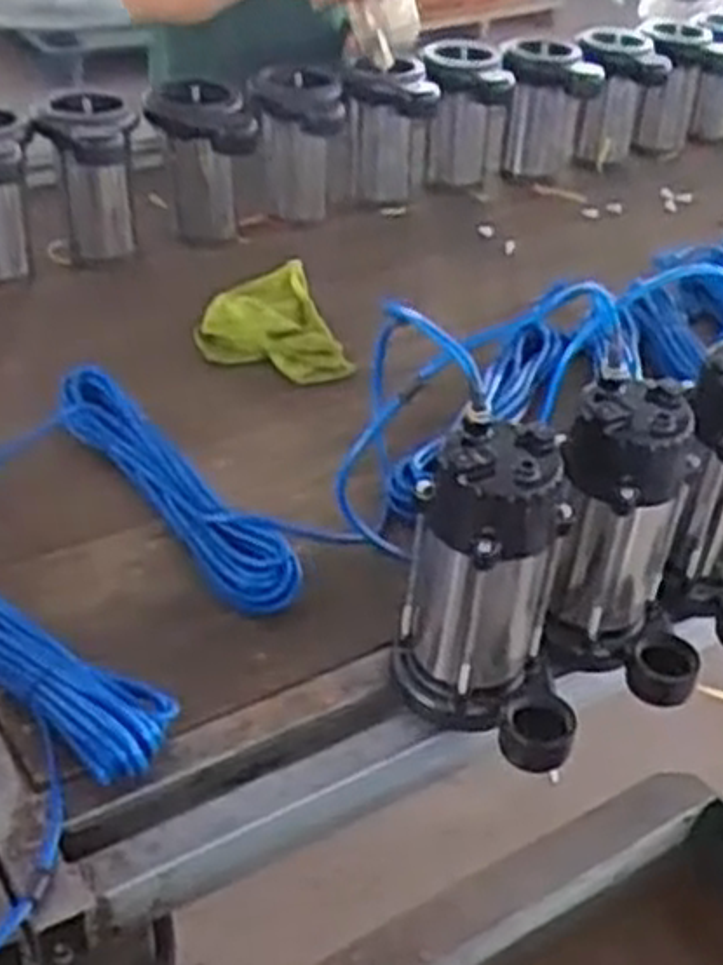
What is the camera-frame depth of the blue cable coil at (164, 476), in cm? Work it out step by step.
Edge pixels: (63, 379), (290, 604)
Actual size parallel to the image plane ~ 29.8 cm
Size in pixels = sqrt((290 - 63)**2 + (604 - 379)**2) = 320 px
Focal length ~ 1230 px
Distance = focal length * actual size / size in pixels = 1230 * 29.8 / 320 = 114.5 cm
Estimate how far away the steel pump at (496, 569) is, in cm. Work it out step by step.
Edge pixels: (507, 422), (514, 766)
Actual size parallel to the image plane ~ 25.4 cm
Size in pixels = sqrt((514 - 507)**2 + (766 - 422)**2) = 344 px
Distance = focal length * actual size / size in pixels = 1230 * 25.4 / 344 = 90.8 cm
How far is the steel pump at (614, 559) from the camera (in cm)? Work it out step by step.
Edge pixels: (643, 378), (643, 702)
Actual size parallel to the image plane ~ 25.8 cm
Size in pixels = 702 - 378 = 324 px
Distance = focal length * actual size / size in pixels = 1230 * 25.8 / 324 = 97.9 cm
